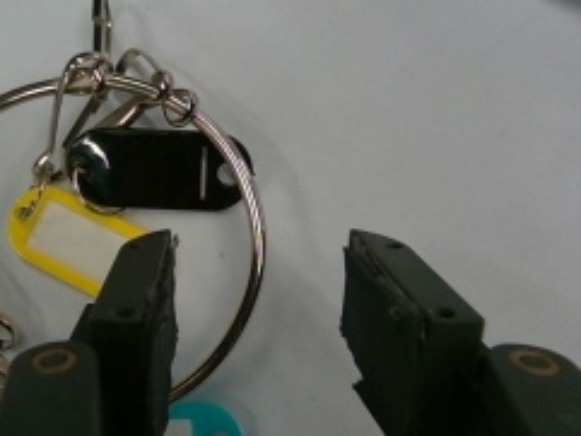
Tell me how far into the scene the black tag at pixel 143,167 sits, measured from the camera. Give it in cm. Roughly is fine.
Roughly 14 cm.

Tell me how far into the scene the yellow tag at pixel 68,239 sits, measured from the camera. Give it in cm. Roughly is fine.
Roughly 14 cm.

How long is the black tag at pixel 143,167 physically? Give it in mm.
Roughly 38 mm.

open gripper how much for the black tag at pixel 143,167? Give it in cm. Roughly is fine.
Roughly 2 cm.

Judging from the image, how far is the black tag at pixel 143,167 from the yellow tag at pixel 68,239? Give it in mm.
Roughly 29 mm.

